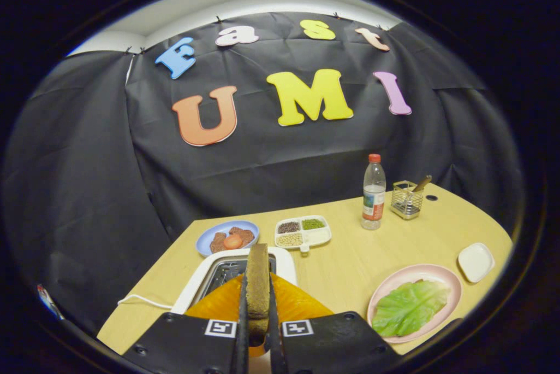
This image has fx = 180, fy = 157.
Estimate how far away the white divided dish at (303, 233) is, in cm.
51.5
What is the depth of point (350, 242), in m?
0.406
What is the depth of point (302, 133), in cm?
72.2
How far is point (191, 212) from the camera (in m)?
0.854
